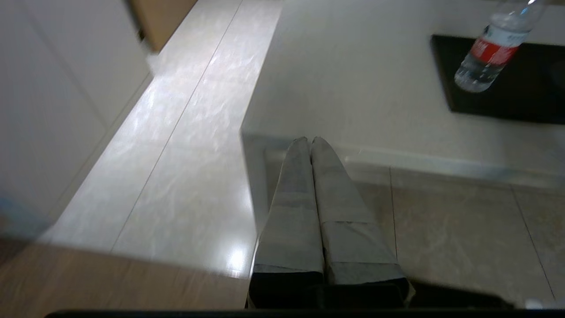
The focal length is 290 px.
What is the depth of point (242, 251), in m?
1.23
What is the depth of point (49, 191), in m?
1.26
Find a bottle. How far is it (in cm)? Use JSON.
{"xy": [517, 14], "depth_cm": 44.7}
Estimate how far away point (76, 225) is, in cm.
129.1
